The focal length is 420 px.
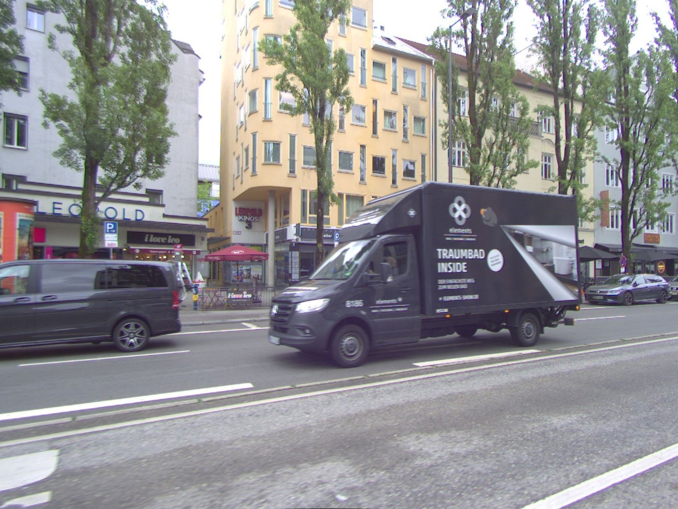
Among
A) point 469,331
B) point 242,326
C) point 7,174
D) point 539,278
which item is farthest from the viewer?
point 7,174

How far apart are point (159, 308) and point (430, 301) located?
5634 millimetres

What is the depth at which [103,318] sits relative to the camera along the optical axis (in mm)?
8353

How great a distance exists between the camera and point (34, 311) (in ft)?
25.4

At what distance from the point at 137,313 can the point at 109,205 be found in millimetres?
16388

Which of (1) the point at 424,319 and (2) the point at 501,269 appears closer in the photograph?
(1) the point at 424,319

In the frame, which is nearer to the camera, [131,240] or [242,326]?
[242,326]

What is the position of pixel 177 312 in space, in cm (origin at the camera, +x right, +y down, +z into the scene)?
(-352, 122, 901)

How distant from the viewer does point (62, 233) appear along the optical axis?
22.0 meters

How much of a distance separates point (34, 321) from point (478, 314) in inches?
349

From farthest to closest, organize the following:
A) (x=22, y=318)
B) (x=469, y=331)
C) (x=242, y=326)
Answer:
(x=242, y=326)
(x=469, y=331)
(x=22, y=318)

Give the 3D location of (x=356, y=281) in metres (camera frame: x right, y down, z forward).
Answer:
(0.31, 0.45, 7.14)

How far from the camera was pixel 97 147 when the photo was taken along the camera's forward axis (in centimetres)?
1470

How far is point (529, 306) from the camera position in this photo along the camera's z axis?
911 centimetres

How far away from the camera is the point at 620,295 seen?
793 inches

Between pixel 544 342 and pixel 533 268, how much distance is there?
150 cm

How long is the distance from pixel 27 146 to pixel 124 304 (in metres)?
21.4

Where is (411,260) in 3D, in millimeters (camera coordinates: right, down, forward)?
(1421, 118, 8164)

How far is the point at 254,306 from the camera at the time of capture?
55.2 ft

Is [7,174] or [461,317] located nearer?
[461,317]

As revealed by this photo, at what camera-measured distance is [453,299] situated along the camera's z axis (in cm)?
796

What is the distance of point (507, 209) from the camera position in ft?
28.5

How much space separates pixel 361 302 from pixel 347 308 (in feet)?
0.91
